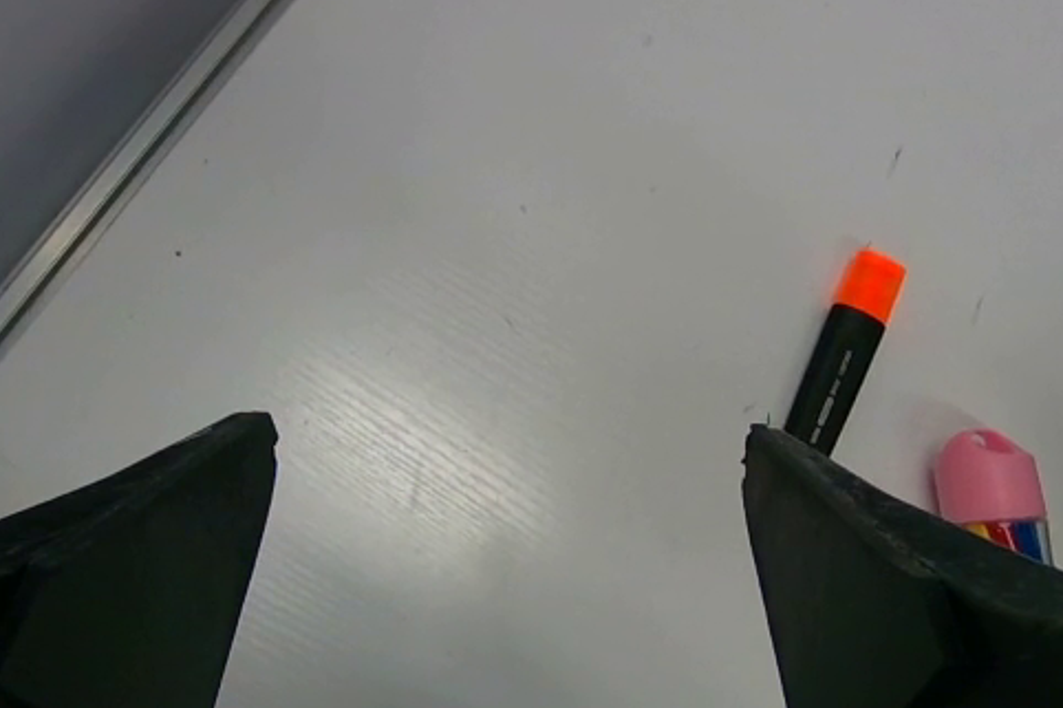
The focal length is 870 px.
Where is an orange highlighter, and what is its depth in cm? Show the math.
Location: (870, 292)
Edges: (819, 340), (870, 361)
Size in the image = sqrt((870 - 819)^2 + (361 - 340)^2) = 55 px
Real size ≈ 2.5 cm
Depth = focal length * real size / size in the image = 870 * 2.5 / 55 = 39.5 cm
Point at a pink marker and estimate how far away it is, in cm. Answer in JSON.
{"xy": [986, 477], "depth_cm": 37.0}
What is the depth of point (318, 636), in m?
0.355
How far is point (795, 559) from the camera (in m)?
0.117
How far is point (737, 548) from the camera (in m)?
0.386
